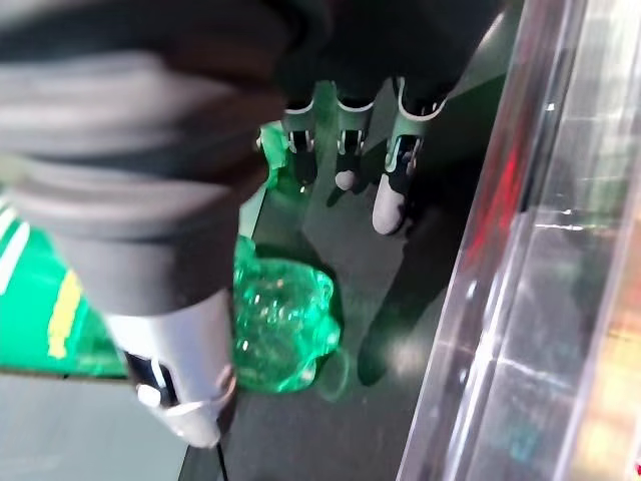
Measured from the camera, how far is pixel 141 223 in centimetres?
5.0

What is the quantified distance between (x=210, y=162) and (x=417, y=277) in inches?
4.73

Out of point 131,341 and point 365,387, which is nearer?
point 131,341

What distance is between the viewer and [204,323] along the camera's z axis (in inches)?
2.71

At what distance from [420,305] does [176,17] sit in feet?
0.443

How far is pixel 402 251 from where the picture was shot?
0.520ft

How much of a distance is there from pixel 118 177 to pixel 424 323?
12.9 cm

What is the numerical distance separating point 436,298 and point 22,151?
0.139 meters

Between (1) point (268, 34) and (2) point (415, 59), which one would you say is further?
(2) point (415, 59)

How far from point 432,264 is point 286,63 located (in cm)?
10.8

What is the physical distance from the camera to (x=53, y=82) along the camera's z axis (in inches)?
1.53

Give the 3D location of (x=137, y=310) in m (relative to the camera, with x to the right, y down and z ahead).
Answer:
(-0.032, 0.010, 0.061)

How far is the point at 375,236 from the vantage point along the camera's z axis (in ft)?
0.581

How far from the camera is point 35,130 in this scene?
41 millimetres

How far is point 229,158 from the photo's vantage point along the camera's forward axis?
0.054 metres

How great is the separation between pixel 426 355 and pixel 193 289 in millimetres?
110

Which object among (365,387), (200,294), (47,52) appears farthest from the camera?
(365,387)

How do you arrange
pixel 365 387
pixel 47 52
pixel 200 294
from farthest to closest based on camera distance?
pixel 365 387 > pixel 200 294 > pixel 47 52

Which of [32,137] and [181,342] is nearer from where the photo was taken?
[32,137]

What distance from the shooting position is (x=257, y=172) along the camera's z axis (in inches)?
2.37

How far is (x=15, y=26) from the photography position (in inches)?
1.29

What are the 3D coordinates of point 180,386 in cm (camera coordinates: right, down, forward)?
(-2.9, 3.1, 7.4)

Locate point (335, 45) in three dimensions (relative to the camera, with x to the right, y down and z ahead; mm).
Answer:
(7, -47, 70)
